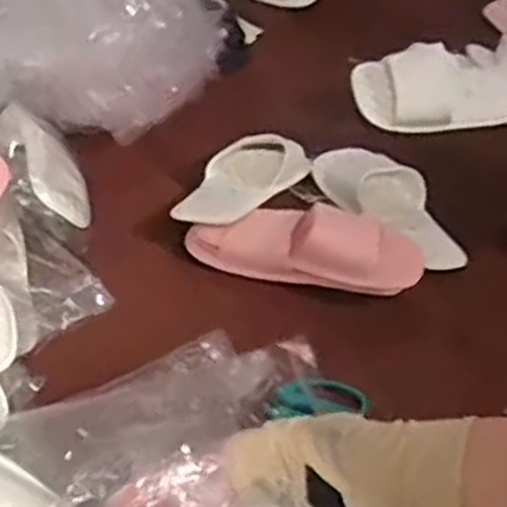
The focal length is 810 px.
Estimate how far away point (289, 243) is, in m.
0.829
